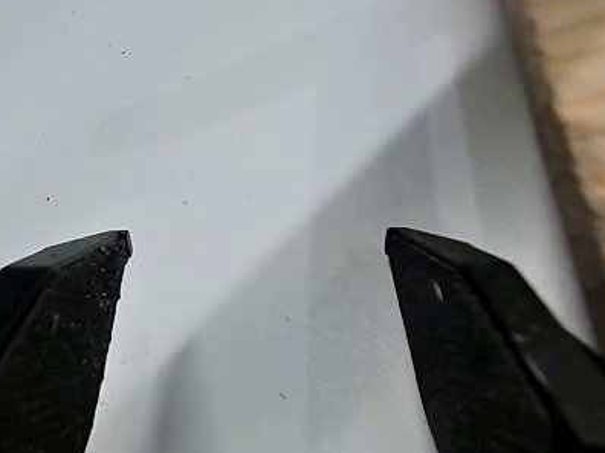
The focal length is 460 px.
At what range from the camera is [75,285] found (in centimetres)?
7.3

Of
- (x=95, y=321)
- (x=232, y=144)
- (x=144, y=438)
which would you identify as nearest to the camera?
(x=95, y=321)

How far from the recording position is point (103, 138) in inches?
7.07

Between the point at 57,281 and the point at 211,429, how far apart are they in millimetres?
57

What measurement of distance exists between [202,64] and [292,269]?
0.331 feet

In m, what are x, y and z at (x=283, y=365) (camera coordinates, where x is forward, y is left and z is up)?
(0.108, 0.005, -0.032)

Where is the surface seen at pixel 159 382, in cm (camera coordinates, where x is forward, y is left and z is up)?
(11.7, 3.7, -4.0)

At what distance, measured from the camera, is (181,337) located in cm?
12.1

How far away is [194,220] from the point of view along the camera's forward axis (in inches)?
5.47

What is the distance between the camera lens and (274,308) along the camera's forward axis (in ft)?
0.381

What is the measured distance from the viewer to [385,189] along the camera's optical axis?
0.121 meters

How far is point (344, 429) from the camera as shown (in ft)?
0.318

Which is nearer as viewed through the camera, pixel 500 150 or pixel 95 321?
pixel 95 321

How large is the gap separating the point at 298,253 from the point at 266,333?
0.072ft

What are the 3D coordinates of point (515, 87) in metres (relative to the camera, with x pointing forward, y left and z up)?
(0.119, -0.051, 0.034)

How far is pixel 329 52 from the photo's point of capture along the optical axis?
0.152 meters

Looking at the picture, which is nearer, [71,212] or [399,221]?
[399,221]

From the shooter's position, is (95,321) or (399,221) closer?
(95,321)

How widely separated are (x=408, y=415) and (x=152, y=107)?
0.465ft

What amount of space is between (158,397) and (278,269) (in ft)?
0.146

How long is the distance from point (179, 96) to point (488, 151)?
0.368 feet

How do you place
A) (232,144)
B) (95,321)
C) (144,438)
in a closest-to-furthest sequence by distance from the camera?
(95,321)
(144,438)
(232,144)

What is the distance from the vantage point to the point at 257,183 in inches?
5.40
